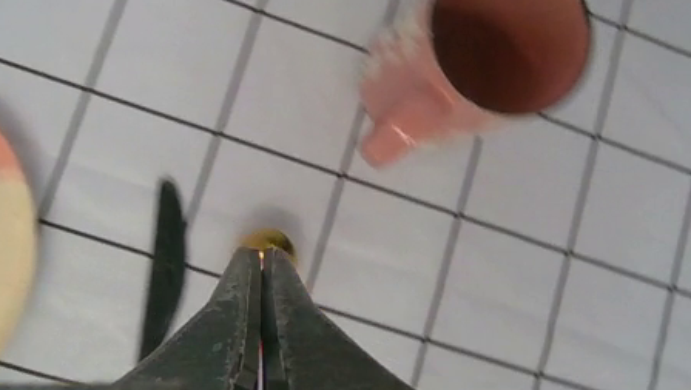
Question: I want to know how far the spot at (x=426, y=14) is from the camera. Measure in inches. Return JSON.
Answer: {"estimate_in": 12.7}

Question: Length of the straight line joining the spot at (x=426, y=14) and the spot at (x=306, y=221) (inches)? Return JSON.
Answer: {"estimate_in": 5.9}

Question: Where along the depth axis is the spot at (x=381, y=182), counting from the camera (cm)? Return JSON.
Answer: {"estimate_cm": 42.9}

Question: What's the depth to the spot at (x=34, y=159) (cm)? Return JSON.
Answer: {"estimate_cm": 36.9}

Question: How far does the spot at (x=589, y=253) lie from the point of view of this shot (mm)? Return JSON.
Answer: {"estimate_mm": 467}

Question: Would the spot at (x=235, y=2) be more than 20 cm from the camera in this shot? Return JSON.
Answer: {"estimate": true}

